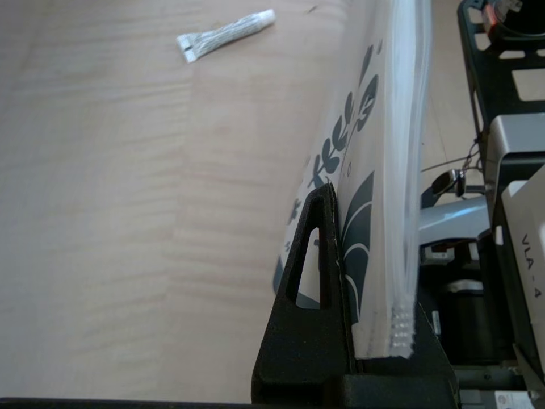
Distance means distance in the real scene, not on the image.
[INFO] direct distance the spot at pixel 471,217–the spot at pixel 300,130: 627 mm
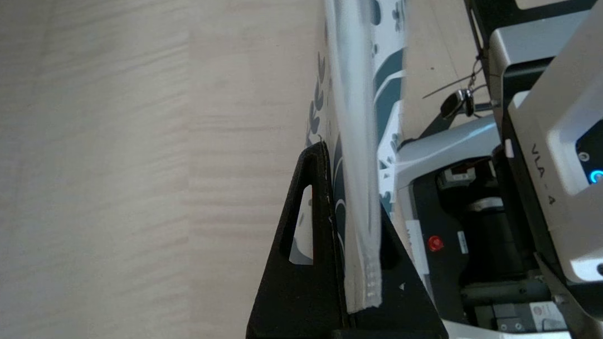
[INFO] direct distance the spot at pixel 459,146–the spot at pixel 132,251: 685 mm
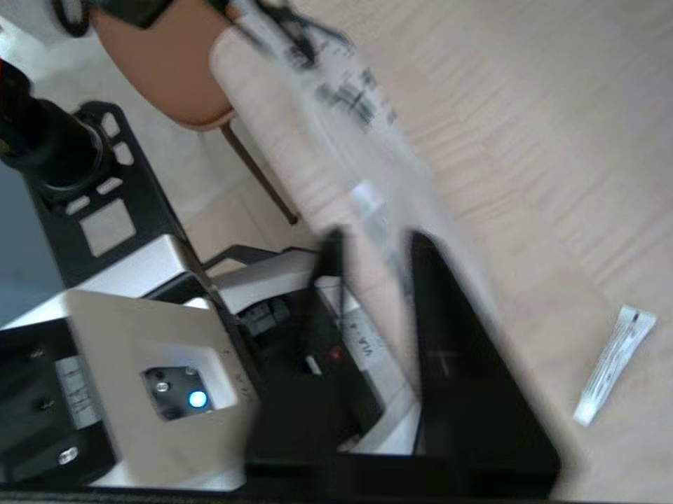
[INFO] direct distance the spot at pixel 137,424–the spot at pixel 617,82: 382 mm
